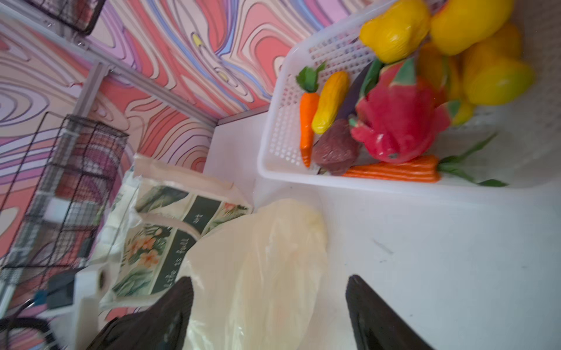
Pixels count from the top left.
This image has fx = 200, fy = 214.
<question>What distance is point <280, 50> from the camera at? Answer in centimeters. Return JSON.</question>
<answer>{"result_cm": 42}</answer>
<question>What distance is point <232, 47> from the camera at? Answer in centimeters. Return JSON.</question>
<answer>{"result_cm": 45}</answer>
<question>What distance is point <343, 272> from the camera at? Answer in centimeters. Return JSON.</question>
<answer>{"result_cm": 31}</answer>
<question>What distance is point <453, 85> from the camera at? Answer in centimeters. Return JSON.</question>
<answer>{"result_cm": 24}</answer>
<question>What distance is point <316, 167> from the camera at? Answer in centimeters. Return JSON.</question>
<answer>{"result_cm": 40}</answer>
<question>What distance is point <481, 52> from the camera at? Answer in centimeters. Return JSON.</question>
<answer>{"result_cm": 22}</answer>
